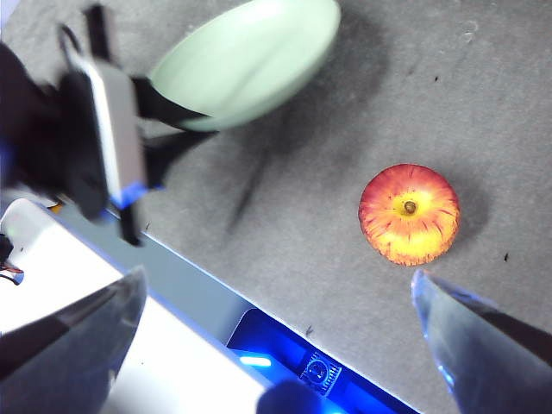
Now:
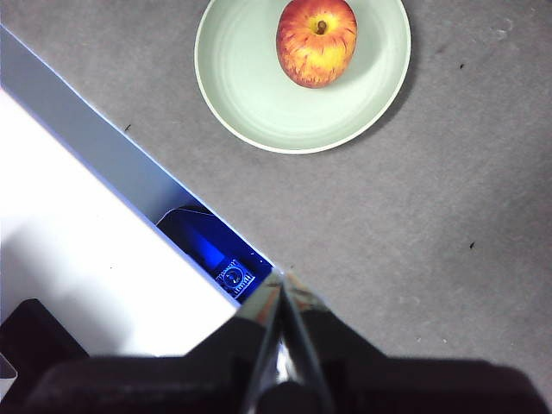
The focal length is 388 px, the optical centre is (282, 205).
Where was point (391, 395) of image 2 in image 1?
on the gripper
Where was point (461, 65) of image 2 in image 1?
[436, 78]
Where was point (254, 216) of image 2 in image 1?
[265, 280]
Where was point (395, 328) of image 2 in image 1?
hidden
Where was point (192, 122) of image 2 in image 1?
[199, 206]
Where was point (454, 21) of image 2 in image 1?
[416, 43]
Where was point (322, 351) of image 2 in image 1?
on the gripper
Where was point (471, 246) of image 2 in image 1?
[506, 258]
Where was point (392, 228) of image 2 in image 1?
hidden
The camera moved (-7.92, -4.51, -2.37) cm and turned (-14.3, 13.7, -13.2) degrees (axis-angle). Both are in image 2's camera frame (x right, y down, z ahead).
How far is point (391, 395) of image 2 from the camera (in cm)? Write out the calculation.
Same point in image 1: it moves with the camera, so can't triangulate
Depth ≈ 5.3 cm
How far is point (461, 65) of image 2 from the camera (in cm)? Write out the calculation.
Same point in image 1: (436, 78)
Lens distortion: small
Corrected for the turn = (436, 78) rotated by (14.3, -13.7, 13.2) degrees = (383, 5)
Parallax in x = 383 − 461 = -78 px
Pixels from centre = 383 − 282 = 101 px
Depth = (focal length × move right − pixels from centre × move ahead) ÷ parallax = (388 × (-7.92) − 101 × (-2.37)) ÷ (-78) = (-3072.96 − (-239.37)) ÷ (-78) = -2833.59 ÷ (-78) = 36.3 cm
